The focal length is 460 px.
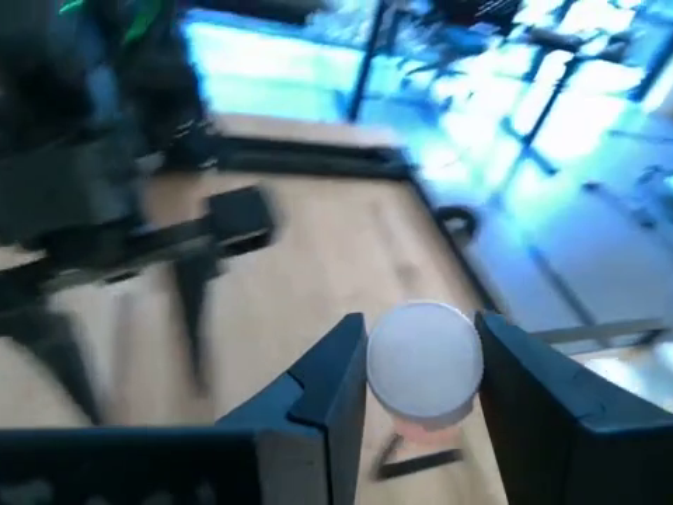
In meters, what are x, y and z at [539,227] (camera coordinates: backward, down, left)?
(-2.467, -0.139, -1.147)

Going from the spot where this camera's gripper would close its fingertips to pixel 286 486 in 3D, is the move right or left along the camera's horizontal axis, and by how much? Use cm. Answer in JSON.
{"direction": "left", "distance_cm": 2.6}

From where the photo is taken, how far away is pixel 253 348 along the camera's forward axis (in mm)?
452

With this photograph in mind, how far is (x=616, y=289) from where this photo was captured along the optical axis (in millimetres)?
2198

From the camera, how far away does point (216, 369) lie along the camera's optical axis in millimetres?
427

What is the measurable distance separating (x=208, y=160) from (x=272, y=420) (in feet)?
2.053

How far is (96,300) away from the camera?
455 millimetres

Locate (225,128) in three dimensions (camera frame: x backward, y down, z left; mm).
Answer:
(-728, -194, 172)

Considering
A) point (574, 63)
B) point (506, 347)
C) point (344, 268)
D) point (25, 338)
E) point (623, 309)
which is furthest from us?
point (574, 63)

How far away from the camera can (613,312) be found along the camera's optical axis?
205.8 centimetres

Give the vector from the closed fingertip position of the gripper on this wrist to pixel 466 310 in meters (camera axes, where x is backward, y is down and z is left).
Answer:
(-0.451, 0.055, -0.143)

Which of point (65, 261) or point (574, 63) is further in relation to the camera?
point (574, 63)

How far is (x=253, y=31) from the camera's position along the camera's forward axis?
11.664ft

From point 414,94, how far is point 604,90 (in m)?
2.379

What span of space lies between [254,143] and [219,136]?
52 mm

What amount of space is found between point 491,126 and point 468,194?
1143 millimetres

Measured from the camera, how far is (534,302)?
1.985 metres

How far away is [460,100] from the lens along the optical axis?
3.651 m

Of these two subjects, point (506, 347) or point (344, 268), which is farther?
point (344, 268)

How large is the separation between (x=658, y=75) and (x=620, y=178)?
1832 millimetres

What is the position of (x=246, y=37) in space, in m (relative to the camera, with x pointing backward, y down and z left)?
(-3.479, -1.618, 0.671)

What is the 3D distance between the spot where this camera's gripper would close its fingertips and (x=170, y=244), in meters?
0.192

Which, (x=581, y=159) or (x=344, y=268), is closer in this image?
(x=344, y=268)

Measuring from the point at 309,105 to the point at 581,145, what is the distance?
2.326 meters

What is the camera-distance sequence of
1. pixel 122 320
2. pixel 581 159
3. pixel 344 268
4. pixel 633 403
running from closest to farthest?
pixel 633 403 < pixel 122 320 < pixel 344 268 < pixel 581 159

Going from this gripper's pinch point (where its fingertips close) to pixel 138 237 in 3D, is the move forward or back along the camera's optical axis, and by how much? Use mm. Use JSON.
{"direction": "forward", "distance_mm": 145}

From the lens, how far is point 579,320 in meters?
1.964
